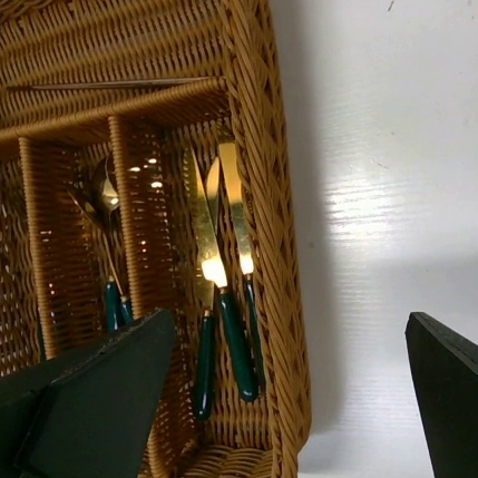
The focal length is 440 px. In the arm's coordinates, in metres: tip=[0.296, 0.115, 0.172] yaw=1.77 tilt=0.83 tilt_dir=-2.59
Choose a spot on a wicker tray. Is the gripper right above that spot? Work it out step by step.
Wicker tray: pixel (21, 255)
Where the gripper would land: (381, 270)
Error right in the image ≈ -0.322 m
Error up in the image ≈ 0.002 m
Image right, in the arm's axes = (cos(yaw), sin(yaw)) = (cos(1.77), sin(1.77)) = (-0.198, 0.980)
Image up, in the arm's axes = (-sin(yaw), cos(yaw)) = (-0.980, -0.198)
Move = error right × image right + error up × image up = -0.322 × (-0.198, 0.980) + 0.002 × (-0.980, -0.198) = (0.062, -0.316) m
New position = tip + move = (0.296, 0.115) + (0.062, -0.316) = (0.358, -0.201) m
Length of the move = √(0.062² + (-0.316)²) = 0.322 m
Lined up (within 0.02 m)? 0.322 ≥ 0.02, so no
